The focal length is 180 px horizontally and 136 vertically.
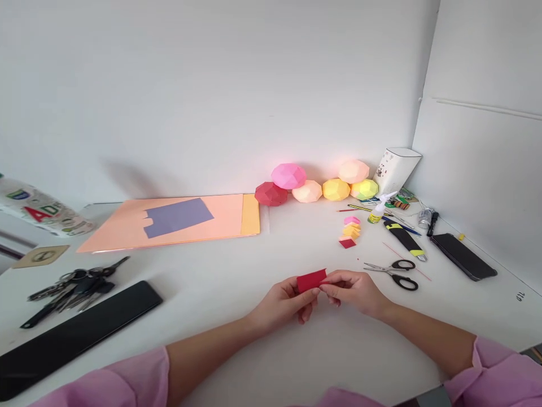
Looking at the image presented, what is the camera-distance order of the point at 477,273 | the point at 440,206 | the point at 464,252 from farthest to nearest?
the point at 440,206
the point at 464,252
the point at 477,273

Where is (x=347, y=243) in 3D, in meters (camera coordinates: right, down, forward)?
(0.181, 0.130, 0.405)

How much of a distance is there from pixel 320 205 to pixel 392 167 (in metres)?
0.268

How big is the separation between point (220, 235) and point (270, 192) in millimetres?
184

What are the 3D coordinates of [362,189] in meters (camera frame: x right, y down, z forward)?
(0.283, -0.059, 0.515)

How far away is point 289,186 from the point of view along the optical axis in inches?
19.22

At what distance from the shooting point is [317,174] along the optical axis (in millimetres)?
553

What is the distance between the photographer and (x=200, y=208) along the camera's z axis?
23.09 inches

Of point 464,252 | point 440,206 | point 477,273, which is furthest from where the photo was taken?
point 440,206

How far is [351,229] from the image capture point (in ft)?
1.424

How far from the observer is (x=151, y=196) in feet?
2.092

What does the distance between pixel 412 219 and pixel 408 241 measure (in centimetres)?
12.1

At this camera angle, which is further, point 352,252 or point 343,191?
point 343,191

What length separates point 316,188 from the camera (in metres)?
0.528

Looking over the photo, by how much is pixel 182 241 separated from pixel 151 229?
98 mm

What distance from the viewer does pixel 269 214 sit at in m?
0.543

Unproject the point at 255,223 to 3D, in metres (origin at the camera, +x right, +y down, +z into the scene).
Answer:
(-0.038, 0.072, 0.511)

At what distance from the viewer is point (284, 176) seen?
0.476 metres

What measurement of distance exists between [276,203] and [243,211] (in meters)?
0.100

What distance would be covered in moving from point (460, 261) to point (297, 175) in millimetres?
487

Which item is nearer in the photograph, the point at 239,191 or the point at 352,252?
the point at 352,252

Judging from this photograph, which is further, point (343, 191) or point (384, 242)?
point (343, 191)

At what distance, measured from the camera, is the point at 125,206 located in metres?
0.619
